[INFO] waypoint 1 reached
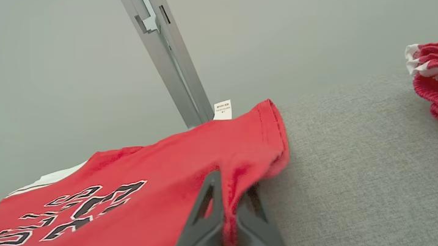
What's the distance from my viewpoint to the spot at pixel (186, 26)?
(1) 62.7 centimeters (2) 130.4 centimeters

1

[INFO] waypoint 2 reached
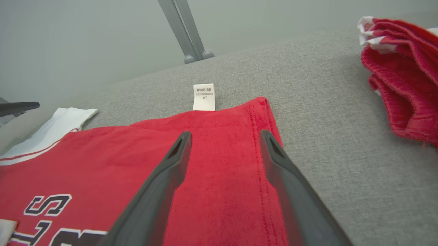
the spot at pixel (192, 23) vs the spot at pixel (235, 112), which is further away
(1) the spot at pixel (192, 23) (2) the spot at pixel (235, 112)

1

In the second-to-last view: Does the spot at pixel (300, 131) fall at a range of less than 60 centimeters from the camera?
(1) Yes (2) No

1

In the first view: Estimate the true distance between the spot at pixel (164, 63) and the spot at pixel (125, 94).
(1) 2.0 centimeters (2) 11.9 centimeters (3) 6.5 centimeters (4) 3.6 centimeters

2

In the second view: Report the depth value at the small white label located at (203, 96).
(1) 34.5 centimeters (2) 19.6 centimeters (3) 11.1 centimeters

2

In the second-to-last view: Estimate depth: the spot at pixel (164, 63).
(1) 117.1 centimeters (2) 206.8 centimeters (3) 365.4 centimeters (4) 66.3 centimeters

4

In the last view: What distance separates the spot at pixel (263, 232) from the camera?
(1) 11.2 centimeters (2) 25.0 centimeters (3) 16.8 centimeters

1

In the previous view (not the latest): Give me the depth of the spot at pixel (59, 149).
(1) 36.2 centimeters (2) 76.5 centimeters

2

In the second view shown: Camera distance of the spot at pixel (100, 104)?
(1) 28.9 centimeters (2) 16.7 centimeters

1

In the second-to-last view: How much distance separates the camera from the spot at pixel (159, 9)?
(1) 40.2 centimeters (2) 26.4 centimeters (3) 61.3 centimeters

3

